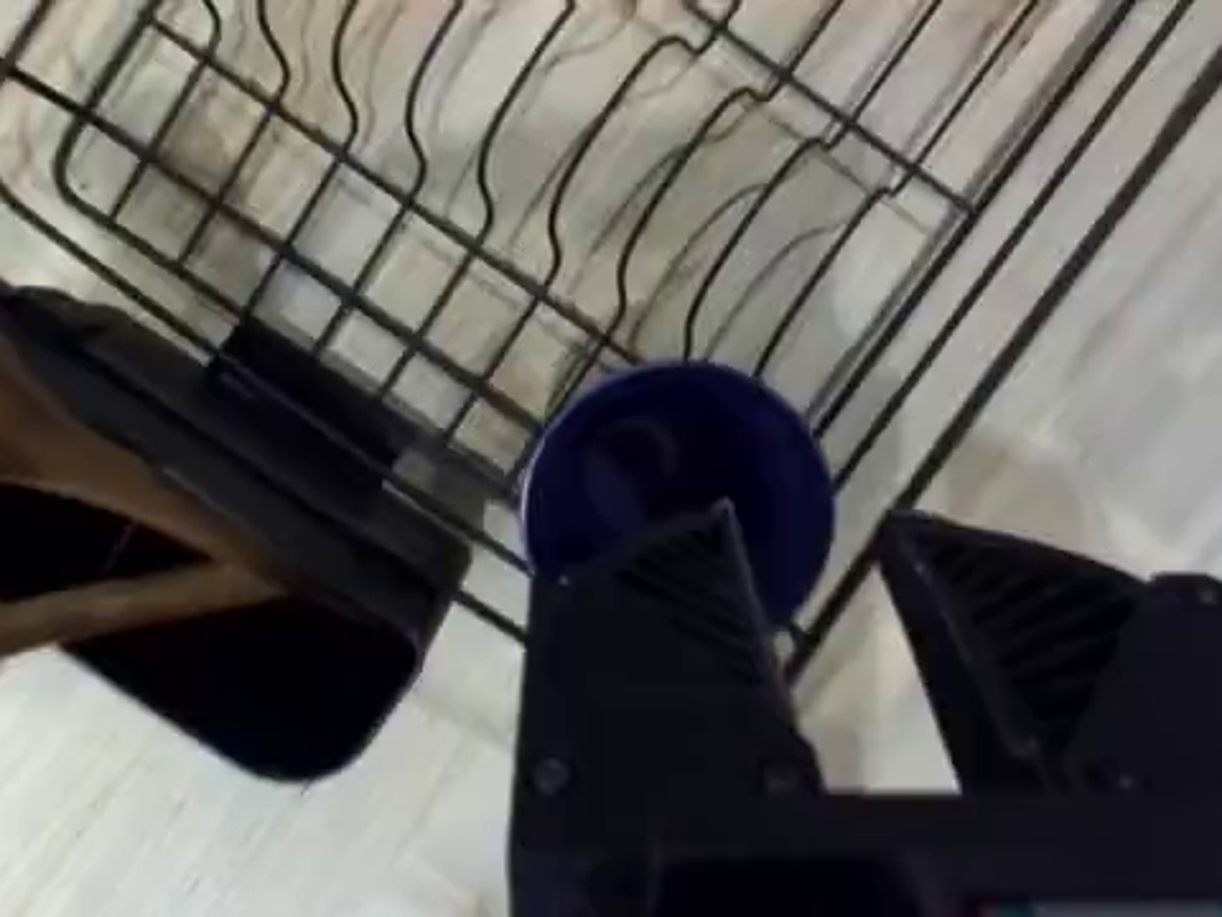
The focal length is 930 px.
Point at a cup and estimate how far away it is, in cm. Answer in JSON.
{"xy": [668, 459], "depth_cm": 26.0}
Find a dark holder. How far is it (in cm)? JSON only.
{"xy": [314, 689], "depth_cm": 25.5}
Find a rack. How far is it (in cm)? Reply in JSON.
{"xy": [428, 177], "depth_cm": 33.6}
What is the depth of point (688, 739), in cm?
12.4
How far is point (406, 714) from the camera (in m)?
0.35
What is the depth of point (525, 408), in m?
0.34
